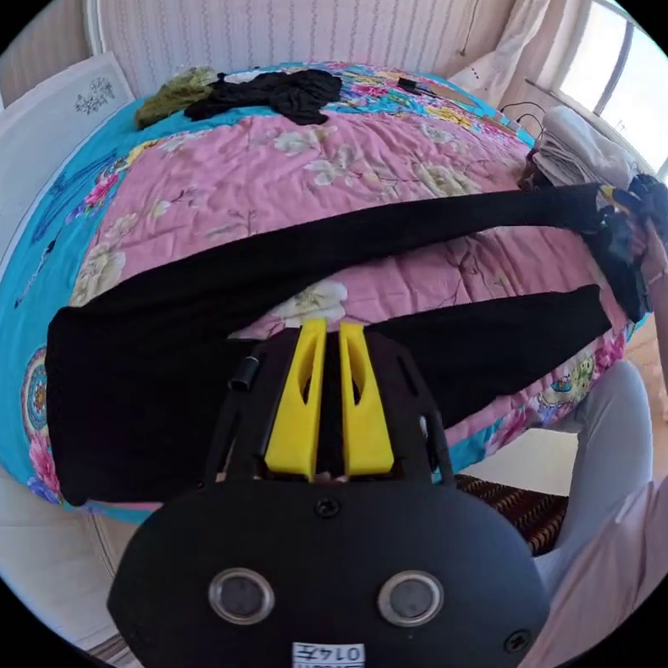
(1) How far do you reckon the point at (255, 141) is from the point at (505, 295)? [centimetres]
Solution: 61.6
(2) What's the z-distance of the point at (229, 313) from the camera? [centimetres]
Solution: 27.6
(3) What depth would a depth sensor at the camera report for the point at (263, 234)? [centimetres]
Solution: 30.9
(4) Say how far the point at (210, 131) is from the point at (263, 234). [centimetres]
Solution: 51.9
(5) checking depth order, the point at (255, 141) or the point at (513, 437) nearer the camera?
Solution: point at (513, 437)
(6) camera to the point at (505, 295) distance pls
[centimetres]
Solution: 33.0
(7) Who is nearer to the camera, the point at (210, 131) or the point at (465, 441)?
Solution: point at (465, 441)
